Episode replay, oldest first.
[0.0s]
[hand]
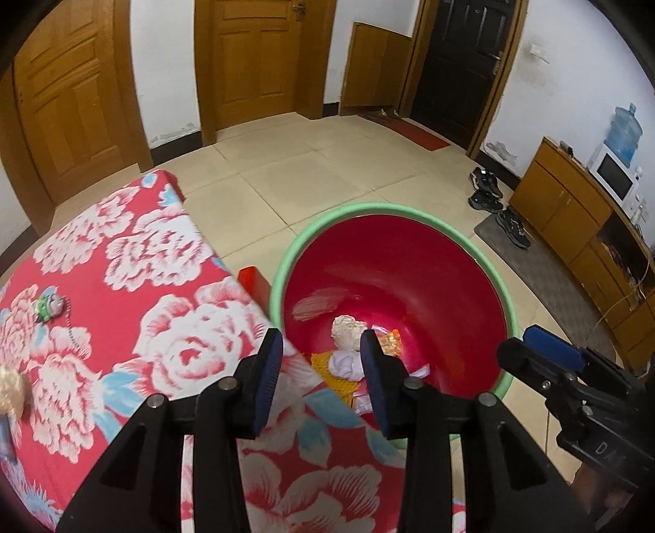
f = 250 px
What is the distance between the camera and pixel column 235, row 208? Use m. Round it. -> 1.05 m
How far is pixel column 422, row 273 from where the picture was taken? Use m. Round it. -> 0.33 m
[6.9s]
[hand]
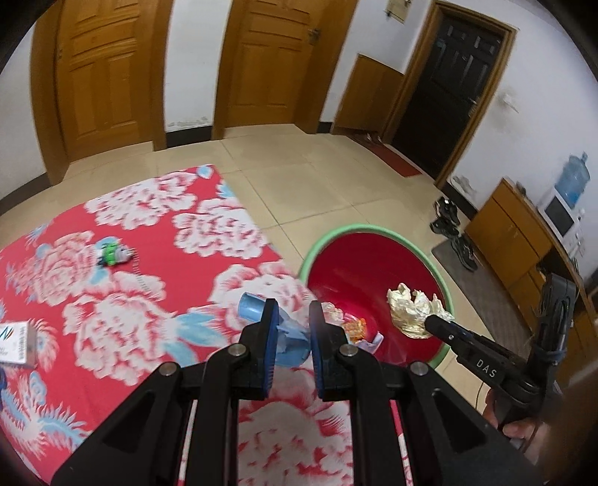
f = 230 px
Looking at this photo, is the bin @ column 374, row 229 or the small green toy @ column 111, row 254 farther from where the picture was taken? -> the bin
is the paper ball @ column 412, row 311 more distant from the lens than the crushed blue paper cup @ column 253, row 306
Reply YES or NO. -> YES
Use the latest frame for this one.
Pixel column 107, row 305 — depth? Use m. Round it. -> 0.17 m
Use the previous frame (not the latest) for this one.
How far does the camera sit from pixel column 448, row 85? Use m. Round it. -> 1.65 m
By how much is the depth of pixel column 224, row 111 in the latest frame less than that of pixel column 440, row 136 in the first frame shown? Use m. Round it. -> 0.59 m
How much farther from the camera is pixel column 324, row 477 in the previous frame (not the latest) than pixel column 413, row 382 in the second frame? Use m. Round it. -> 0.05 m
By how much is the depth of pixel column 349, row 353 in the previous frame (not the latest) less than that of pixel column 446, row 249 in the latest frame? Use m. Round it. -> 0.90 m
